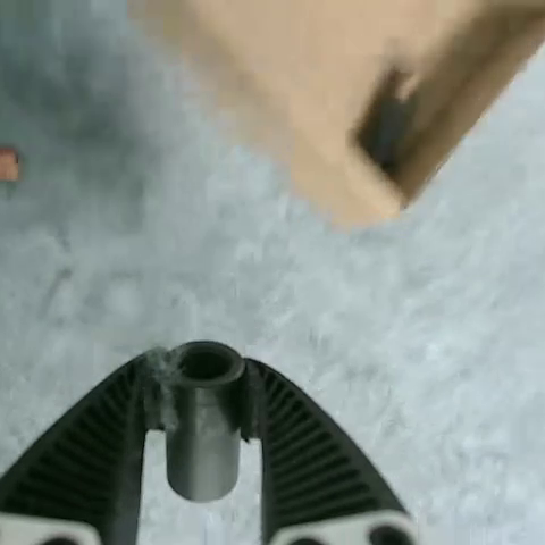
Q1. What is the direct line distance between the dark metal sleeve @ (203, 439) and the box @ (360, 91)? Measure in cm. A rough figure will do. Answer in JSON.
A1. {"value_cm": 23}

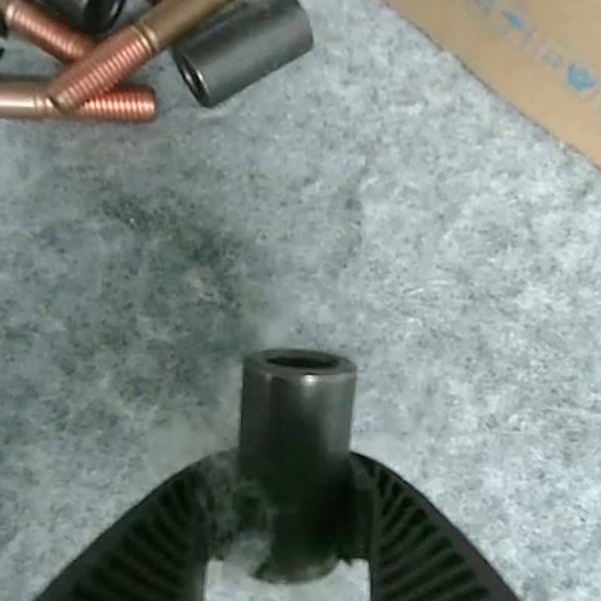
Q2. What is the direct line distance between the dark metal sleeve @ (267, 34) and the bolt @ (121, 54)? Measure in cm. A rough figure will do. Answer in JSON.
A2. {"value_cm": 4}

